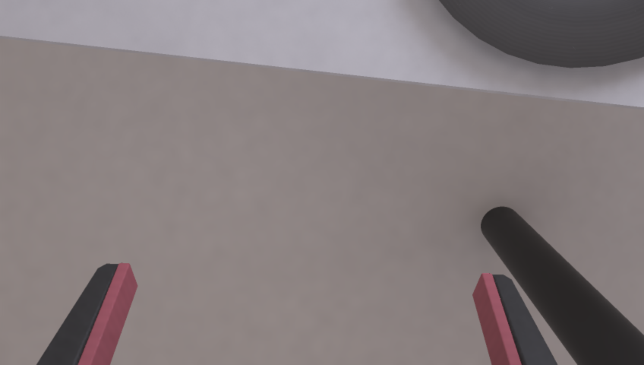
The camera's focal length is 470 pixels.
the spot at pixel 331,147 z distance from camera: 1.062 meters.
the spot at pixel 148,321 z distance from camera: 1.210 meters.
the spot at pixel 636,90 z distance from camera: 0.350 meters.
